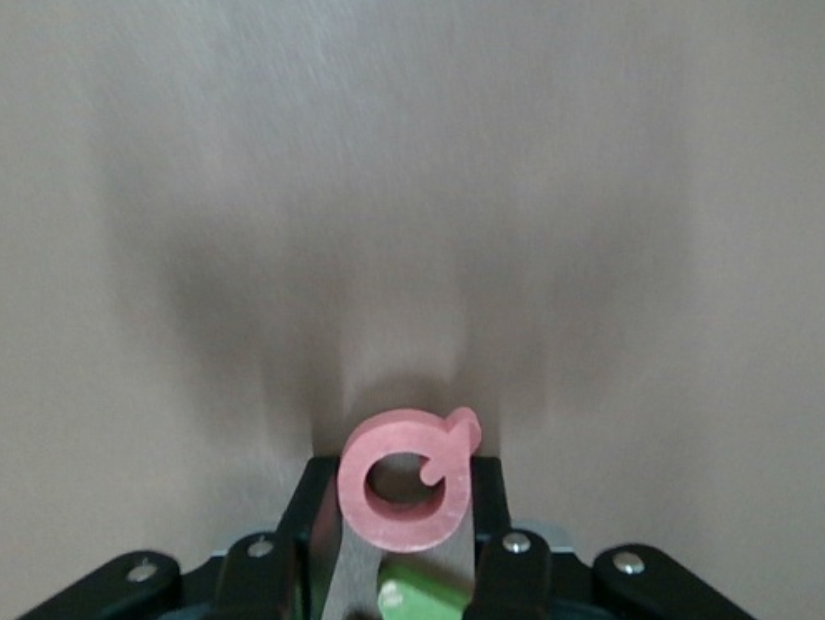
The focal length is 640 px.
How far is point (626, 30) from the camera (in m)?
0.15
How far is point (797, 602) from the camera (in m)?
0.18
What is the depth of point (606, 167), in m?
0.16
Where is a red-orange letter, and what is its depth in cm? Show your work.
Location: (407, 506)
Edge pixels: (409, 409), (409, 552)
Apparent size = 552 − 409 = 143 px
Physical size ≈ 3.2 cm
Distance = focal length × physical size / apparent size = 640 × 3.2 / 143 = 14.3 cm
